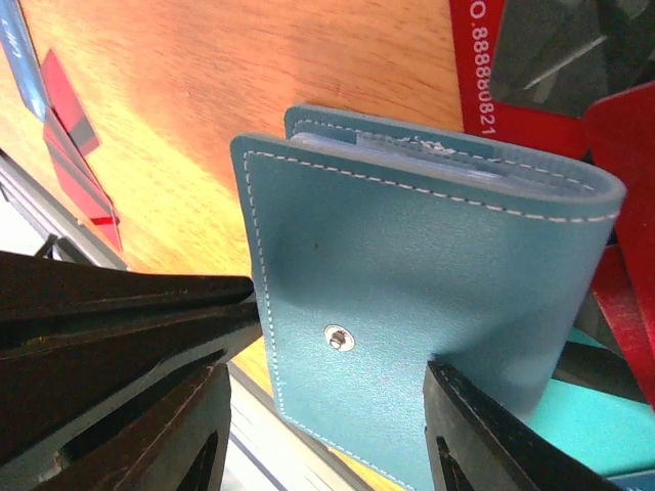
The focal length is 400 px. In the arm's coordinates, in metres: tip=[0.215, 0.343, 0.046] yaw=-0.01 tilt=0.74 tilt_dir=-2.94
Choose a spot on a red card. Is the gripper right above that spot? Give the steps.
Red card: pixel (619, 123)
Going straight down, the gripper lands at: (361, 353)
Offset right in the picture ≈ 0.033 m
Offset up in the picture ≈ 0.061 m
Picture right, in the arm's axes = (cos(yaw), sin(yaw)) = (cos(-0.01), sin(-0.01)) = (1.000, -0.010)
Picture up, in the arm's axes = (-sin(yaw), cos(yaw)) = (0.010, 1.000)
Move = offset right * picture right + offset up * picture up = 0.033 * (1.000, -0.010) + 0.061 * (0.010, 1.000) = (0.034, 0.061) m
Target = tip + move = (0.215, 0.343) + (0.034, 0.061) = (0.249, 0.404) m
Length of the move = sqrt(0.034^2 + 0.061^2) = 0.070 m
Lined up (within 0.02 m)? 0.070 >= 0.02, so no
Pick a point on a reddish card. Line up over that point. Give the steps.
Reddish card: pixel (67, 106)
Going straight down, the gripper lands at: (361, 353)
Offset right in the picture ≈ -0.231 m
Offset up in the picture ≈ 0.019 m
Picture right, in the arm's axes = (cos(yaw), sin(yaw)) = (cos(-0.01), sin(-0.01)) = (1.000, -0.010)
Picture up, in the arm's axes = (-sin(yaw), cos(yaw)) = (0.010, 1.000)
Move = offset right * picture right + offset up * picture up = -0.231 * (1.000, -0.010) + 0.019 * (0.010, 1.000) = (-0.231, 0.021) m
Target = tip + move = (0.215, 0.343) + (-0.231, 0.021) = (-0.016, 0.364) m
Length of the move = sqrt((-0.231)^2 + 0.021^2) = 0.232 m
Lined up to begin with (within 0.02 m)? 0.232 >= 0.02, so no
